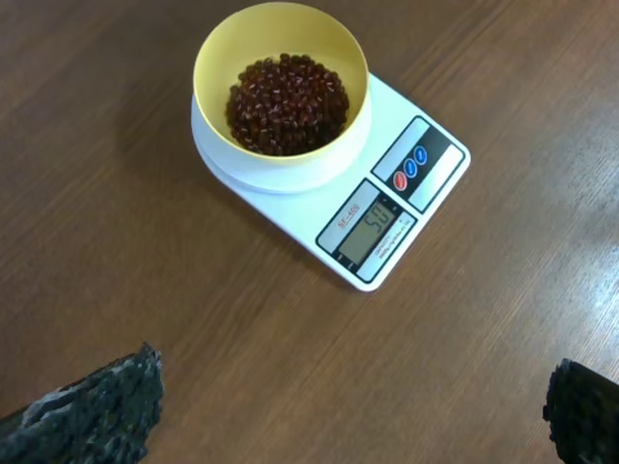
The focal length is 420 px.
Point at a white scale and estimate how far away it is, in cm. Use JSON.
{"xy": [353, 206], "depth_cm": 33.7}
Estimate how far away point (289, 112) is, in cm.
32.0
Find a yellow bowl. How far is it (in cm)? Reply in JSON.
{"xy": [271, 30], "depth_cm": 31.5}
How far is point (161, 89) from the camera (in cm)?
37.0
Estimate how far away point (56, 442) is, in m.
0.064
